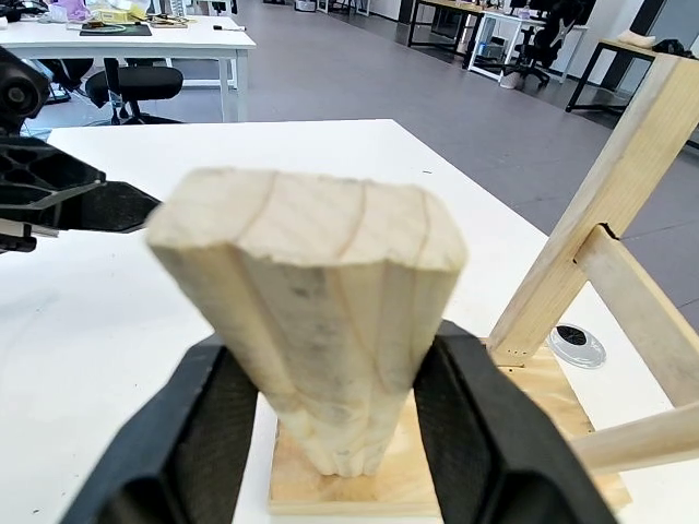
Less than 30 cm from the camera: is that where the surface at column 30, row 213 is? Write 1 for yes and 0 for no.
1
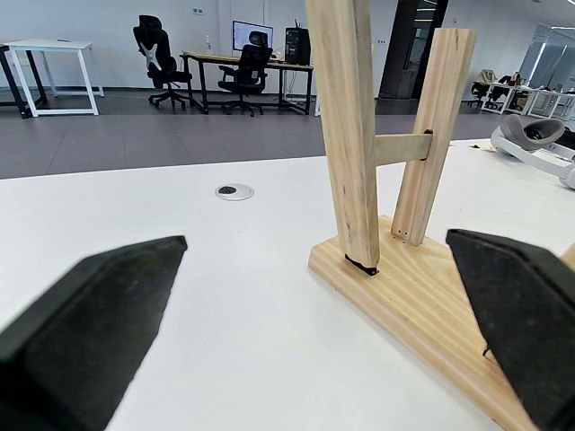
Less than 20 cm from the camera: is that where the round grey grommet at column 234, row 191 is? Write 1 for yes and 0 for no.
0
